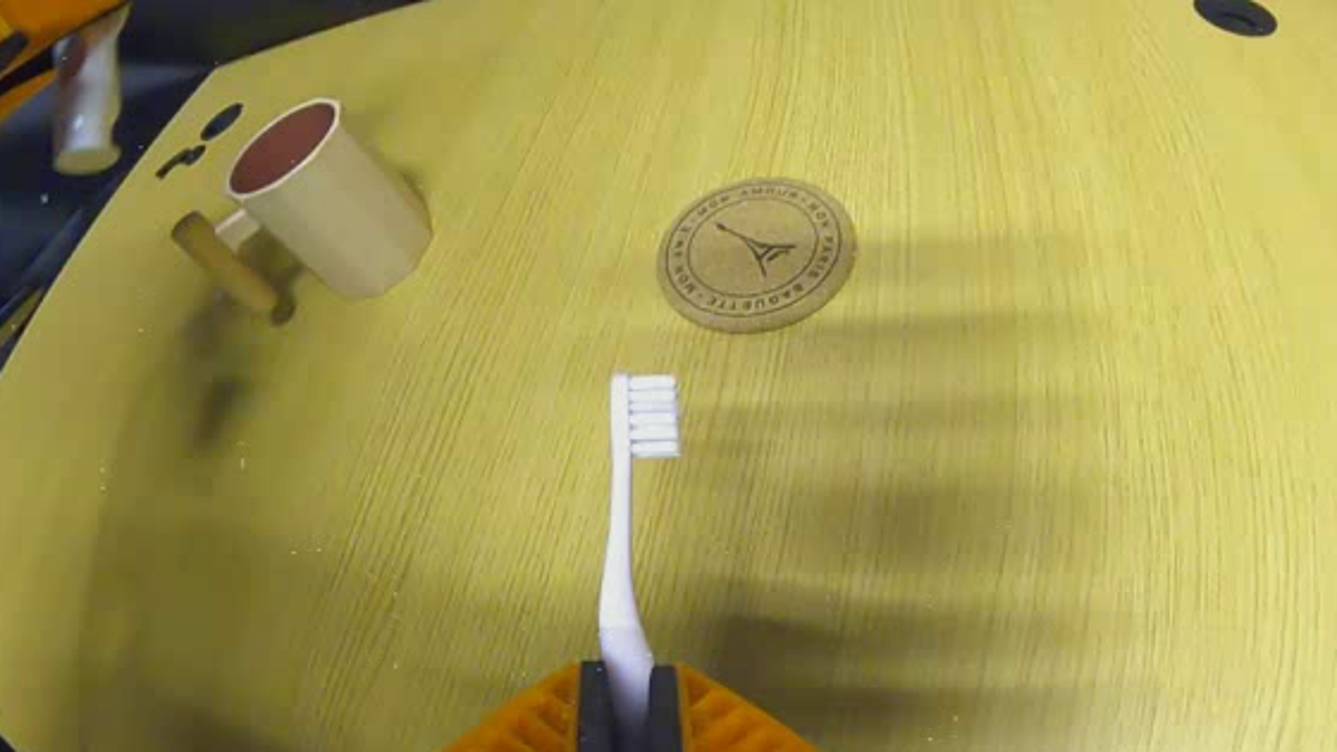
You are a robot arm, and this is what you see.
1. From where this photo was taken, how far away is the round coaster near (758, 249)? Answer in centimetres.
35.0 centimetres
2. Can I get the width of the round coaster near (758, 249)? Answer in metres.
0.092 metres
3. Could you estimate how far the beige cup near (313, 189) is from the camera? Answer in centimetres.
36.6 centimetres
